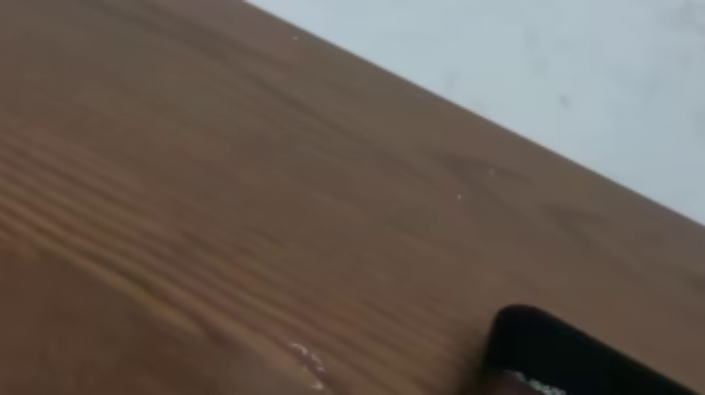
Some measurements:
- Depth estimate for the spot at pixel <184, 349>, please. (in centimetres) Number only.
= 31.6
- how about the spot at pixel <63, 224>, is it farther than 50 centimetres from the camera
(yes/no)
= no
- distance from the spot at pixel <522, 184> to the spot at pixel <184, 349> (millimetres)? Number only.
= 295
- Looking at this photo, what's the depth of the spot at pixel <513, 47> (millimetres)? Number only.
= 563
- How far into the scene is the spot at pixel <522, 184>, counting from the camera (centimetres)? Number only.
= 53.1
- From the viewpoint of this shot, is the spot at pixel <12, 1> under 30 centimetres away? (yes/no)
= no
